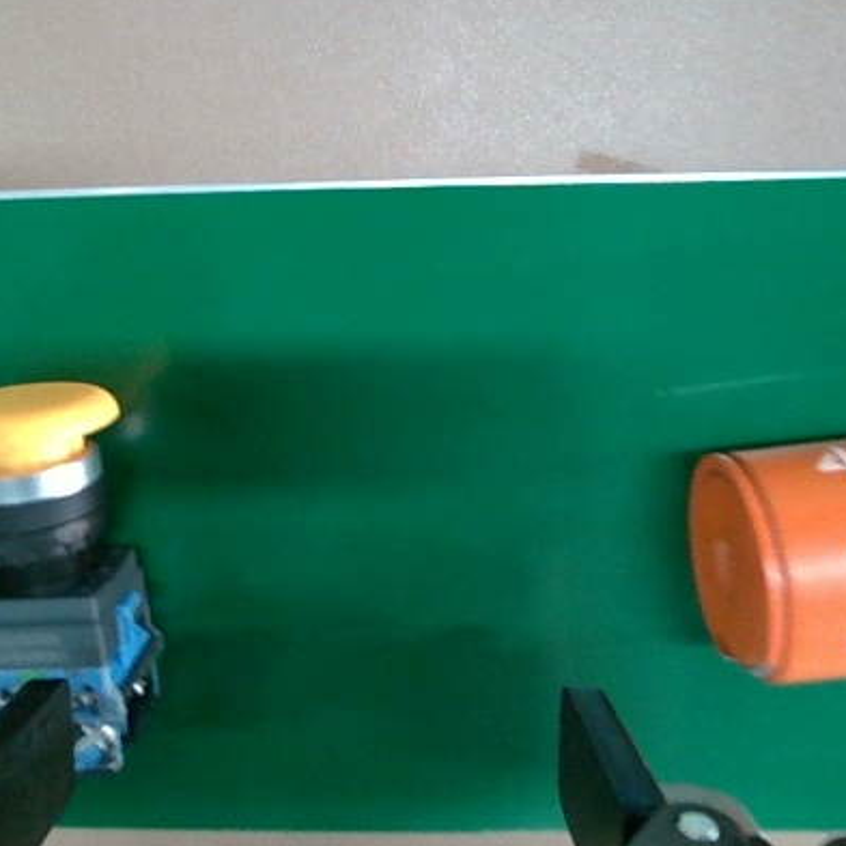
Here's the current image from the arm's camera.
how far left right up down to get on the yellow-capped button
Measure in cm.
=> Just 5.8 cm to the left and 5.5 cm up.
